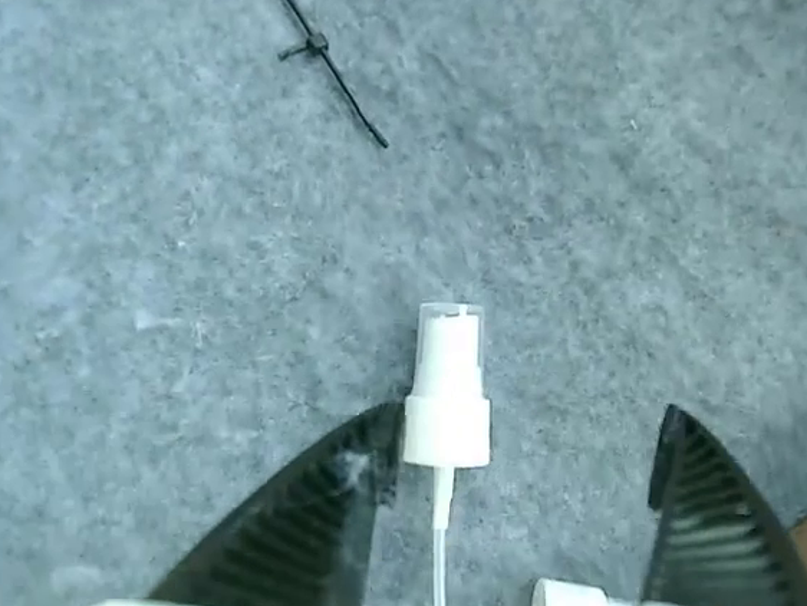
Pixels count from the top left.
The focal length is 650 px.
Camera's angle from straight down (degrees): 4
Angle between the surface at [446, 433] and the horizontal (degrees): 5
